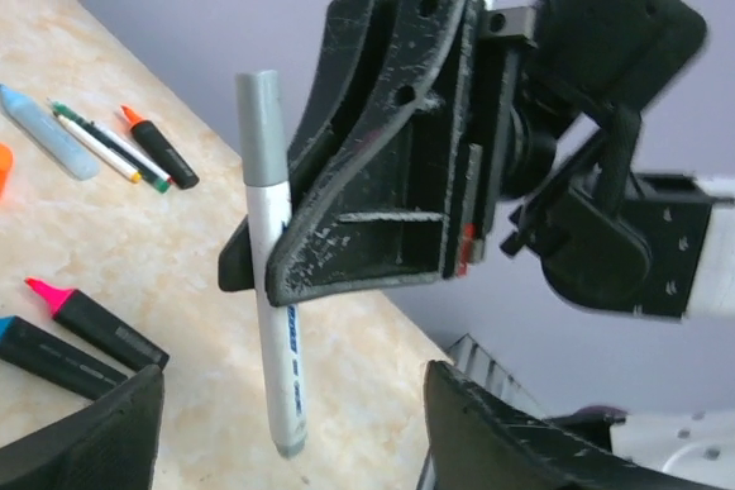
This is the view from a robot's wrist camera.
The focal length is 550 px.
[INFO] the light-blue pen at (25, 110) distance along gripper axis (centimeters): 30
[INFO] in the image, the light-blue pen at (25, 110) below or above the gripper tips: above
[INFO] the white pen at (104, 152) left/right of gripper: left
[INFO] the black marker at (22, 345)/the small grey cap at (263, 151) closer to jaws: small grey cap
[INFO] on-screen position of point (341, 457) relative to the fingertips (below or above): below
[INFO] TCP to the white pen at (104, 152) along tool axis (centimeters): 31
